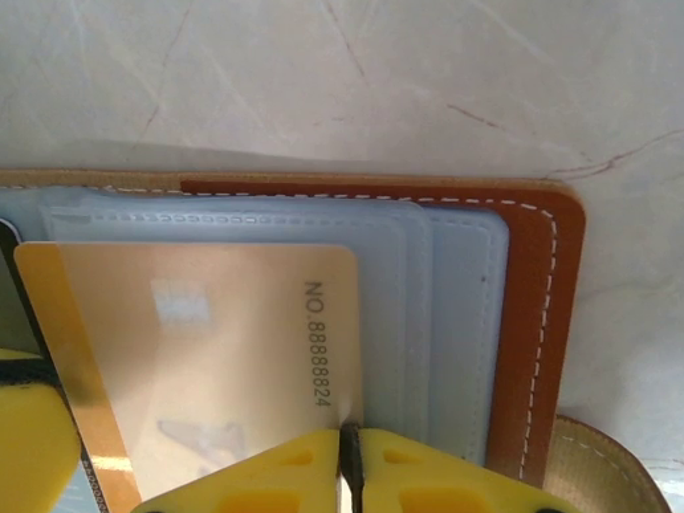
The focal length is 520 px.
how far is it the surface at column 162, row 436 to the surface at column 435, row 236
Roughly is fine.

about 6 cm

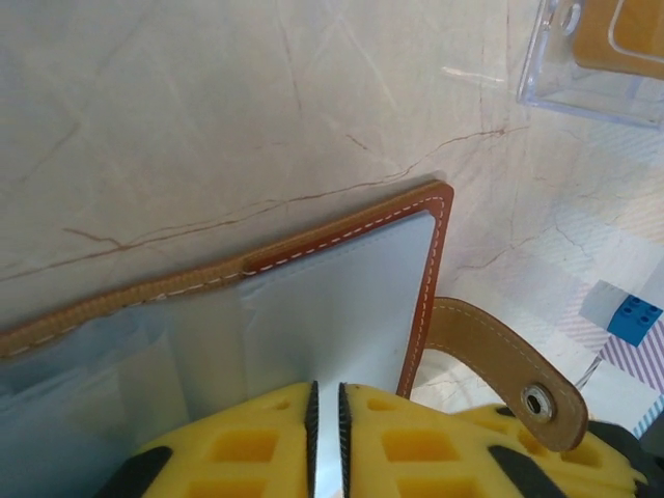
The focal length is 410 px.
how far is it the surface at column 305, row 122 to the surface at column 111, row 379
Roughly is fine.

about 5 cm

